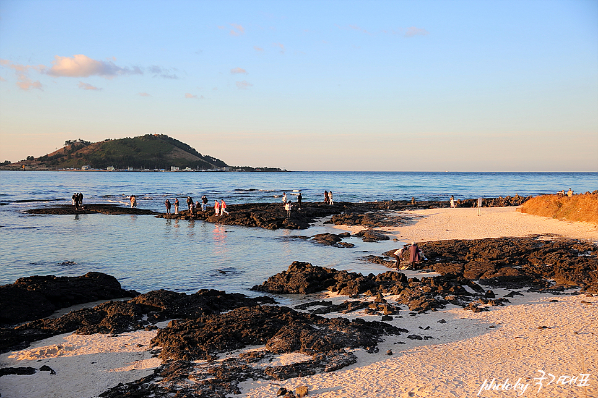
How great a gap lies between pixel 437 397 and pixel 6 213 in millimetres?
44956

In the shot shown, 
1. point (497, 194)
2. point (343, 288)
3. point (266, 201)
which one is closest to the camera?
point (343, 288)

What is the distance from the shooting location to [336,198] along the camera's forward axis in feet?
217

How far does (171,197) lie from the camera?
6425 centimetres

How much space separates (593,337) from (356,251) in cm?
1284

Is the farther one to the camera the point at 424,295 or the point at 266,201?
the point at 266,201

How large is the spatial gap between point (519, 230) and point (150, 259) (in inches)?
858

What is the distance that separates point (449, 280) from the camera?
14.1m

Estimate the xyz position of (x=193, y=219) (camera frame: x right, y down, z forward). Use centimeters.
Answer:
(-938, 184, 3588)

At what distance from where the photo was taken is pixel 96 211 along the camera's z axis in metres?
41.2

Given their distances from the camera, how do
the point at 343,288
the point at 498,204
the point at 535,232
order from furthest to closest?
the point at 498,204 → the point at 535,232 → the point at 343,288

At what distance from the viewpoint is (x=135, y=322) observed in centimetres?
1028

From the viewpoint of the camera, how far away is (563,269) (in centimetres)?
1503

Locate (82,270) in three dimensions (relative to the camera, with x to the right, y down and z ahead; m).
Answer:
(-9.18, 3.03, 17.14)

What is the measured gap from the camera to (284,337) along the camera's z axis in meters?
8.70

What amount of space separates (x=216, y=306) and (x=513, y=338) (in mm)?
7516

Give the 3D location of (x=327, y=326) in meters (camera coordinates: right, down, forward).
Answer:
(0.67, 2.98, 9.47)

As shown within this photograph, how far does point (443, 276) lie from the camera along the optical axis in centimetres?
1498

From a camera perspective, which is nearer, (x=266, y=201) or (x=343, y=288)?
(x=343, y=288)

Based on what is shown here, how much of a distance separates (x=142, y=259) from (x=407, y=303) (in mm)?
13139

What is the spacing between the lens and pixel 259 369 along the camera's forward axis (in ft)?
24.7

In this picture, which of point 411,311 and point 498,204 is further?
point 498,204

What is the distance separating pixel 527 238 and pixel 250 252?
590 inches
